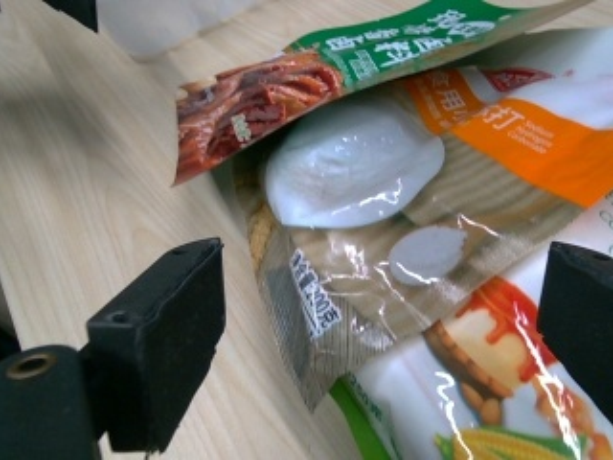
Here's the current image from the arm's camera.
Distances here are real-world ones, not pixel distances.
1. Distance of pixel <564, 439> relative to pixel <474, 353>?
roughly 30 millimeters
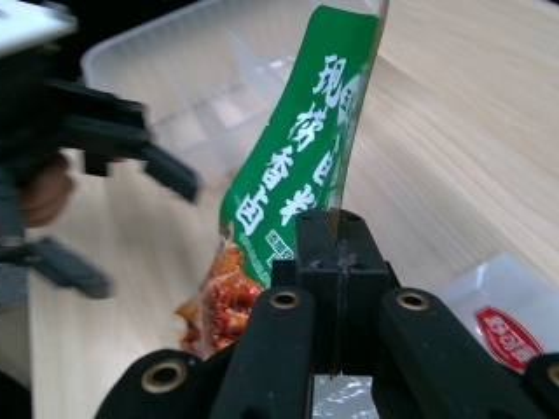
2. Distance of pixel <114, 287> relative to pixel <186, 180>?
roughly 130 millimeters
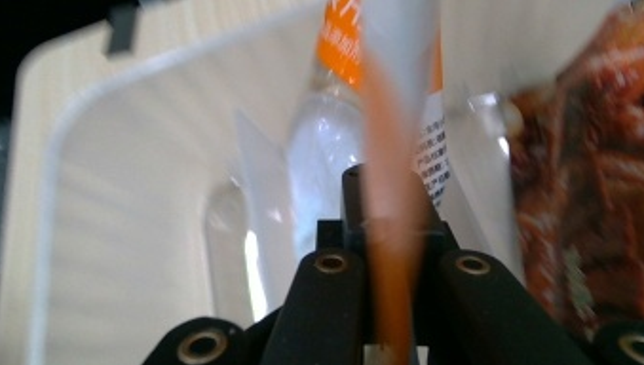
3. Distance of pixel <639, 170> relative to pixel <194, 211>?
roughly 197 millimeters
